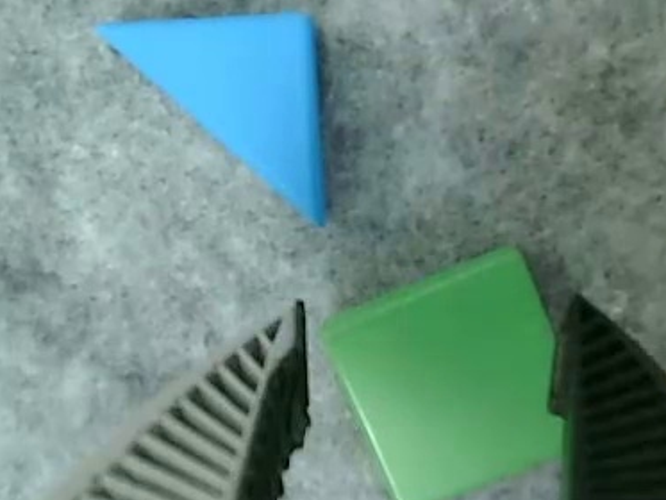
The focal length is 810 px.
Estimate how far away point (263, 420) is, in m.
0.102
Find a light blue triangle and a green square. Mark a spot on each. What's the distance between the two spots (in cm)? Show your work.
Light blue triangle: pixel (245, 95), depth ≈ 11.7 cm
Green square: pixel (445, 400), depth ≈ 12.4 cm
Offset across the image ≈ 5.4 cm
Depth offset = 12.4 - 11.7 = 0.7 cm
Total distance = √(offset across the image² + depth offset²) = √(5.4² + 0.7²) = 5.4 cm
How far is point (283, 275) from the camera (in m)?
0.132
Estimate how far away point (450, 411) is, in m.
0.125
